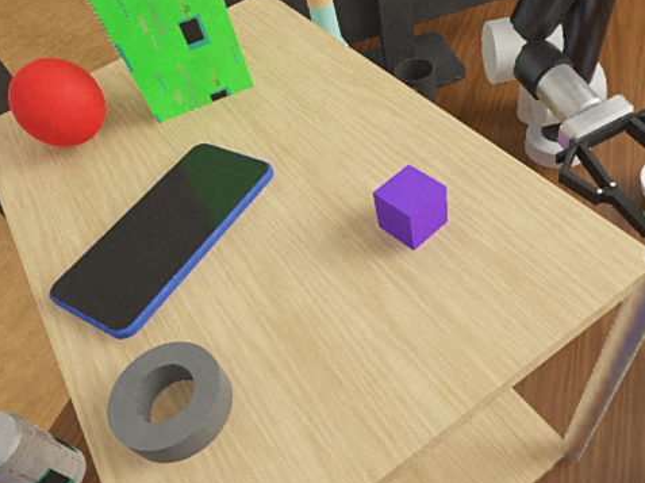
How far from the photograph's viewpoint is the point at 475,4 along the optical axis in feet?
3.145

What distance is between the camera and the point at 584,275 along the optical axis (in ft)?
0.947

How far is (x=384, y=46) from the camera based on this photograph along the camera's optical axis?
3.113 ft

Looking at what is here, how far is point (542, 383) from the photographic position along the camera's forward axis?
585 millimetres

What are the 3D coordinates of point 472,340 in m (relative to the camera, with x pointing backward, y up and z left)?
(-0.278, -0.052, -0.080)

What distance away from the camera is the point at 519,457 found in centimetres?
52.6

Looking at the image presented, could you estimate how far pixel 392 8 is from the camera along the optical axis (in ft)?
2.965

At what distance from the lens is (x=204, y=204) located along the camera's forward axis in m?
0.378

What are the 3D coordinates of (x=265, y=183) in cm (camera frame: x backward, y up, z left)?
(-38.6, 4.1, 3.9)

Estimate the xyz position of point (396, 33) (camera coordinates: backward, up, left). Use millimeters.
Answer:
(-936, 355, -129)

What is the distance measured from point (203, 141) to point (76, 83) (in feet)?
0.328

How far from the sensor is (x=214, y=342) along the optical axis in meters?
0.312

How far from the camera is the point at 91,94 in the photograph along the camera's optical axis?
0.438 meters
